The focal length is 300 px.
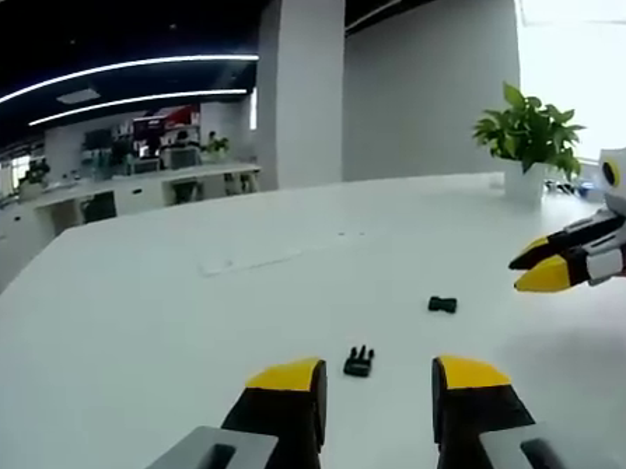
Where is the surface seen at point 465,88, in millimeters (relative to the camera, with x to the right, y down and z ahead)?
(1259, -1257, 2066)

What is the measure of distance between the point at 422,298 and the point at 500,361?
0.399 feet

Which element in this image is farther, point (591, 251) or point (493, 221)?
point (493, 221)

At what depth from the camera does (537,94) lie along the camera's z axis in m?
1.611

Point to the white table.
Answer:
(119,333)

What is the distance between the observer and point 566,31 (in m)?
1.186

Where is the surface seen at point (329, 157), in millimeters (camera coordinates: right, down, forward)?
(147, -723, 2732)

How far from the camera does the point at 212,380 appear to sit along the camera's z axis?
0.205 meters

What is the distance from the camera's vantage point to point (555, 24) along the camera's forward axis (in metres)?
1.242

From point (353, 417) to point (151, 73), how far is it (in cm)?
579.0

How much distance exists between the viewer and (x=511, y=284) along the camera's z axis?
29.9 cm

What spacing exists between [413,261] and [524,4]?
2653mm

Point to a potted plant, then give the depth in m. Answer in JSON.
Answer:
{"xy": [528, 135], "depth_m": 0.622}

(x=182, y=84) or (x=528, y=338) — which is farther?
(x=182, y=84)

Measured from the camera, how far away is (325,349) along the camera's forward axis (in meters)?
0.238

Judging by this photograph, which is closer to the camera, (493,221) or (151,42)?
(493,221)

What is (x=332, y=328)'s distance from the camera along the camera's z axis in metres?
0.267

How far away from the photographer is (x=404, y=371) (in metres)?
0.202

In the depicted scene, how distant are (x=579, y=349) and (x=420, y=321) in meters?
0.159
